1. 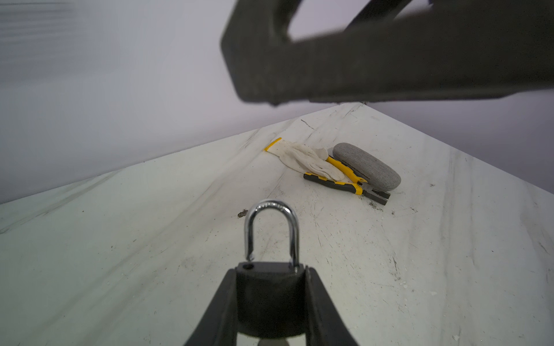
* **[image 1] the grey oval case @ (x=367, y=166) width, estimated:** 2.2 inches
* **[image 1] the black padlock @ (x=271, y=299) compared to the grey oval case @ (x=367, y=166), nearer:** The black padlock
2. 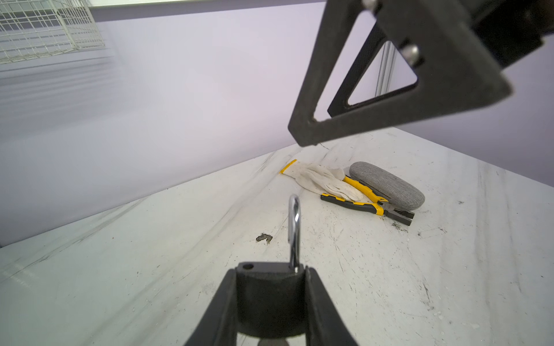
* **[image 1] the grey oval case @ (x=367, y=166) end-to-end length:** 6.2 inches
